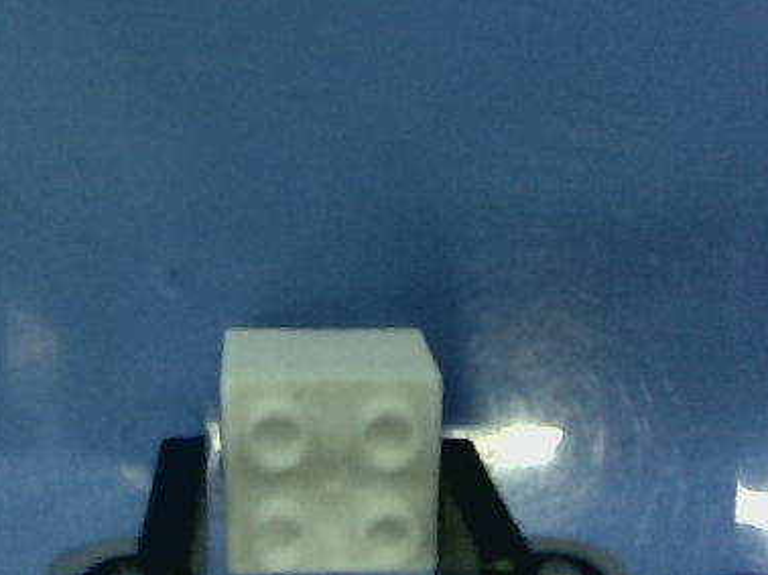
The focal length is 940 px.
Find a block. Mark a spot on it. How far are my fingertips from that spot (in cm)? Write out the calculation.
Where the fingertips would meet: pixel (326, 486), depth ~ 16.0 cm
Block: pixel (332, 413), depth ~ 14.1 cm
Forward = object depth - fingertip depth = 14.1 - 16.0 = -1.9 cm
Right of the fingertips ~ -0.1 cm
Down from the fingertips ~ -1.8 cm
Total distance = sqrt(forward**2 + right**2 + down**2) = sqrt((-1.9)**2 + (-0.1)**2 + (-1.8)**2) = 2.6 cm
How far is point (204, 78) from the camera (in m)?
0.157
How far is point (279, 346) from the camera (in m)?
0.153
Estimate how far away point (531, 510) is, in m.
0.168
